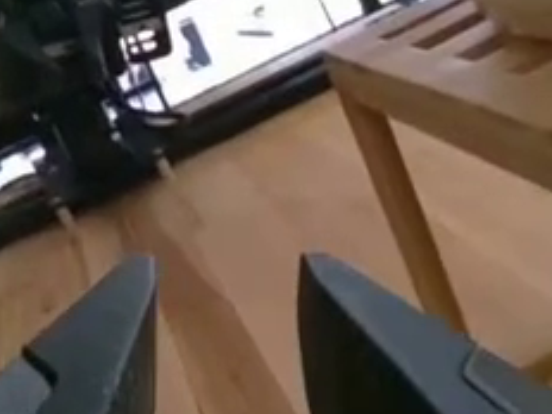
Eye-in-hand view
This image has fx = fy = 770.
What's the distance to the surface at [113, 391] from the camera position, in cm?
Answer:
Maybe 6 cm.
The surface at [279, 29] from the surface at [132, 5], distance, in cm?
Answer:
roughly 319 cm
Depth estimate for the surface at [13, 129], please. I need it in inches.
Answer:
The depth is 41 in.
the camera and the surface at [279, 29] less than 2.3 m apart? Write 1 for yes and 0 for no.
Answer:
0
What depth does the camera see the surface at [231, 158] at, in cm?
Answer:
Depth: 72 cm.
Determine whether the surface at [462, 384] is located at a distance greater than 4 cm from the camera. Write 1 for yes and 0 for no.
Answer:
1
